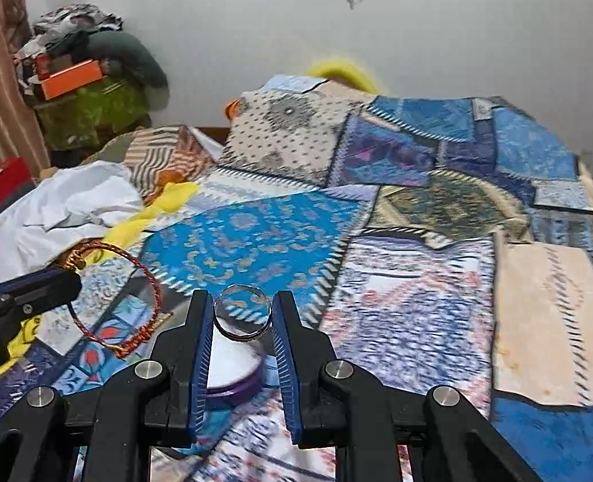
estimated depth of point <502, 236>: 349mm.
point <459, 126> depth (from camera): 718mm.
point <64, 216> depth beyond point <117, 320>: 372mm.
point <73, 35> camera range: 1151mm.
distance from camera to point <232, 64>: 1472mm.
camera range to point <449, 95>: 1309mm.
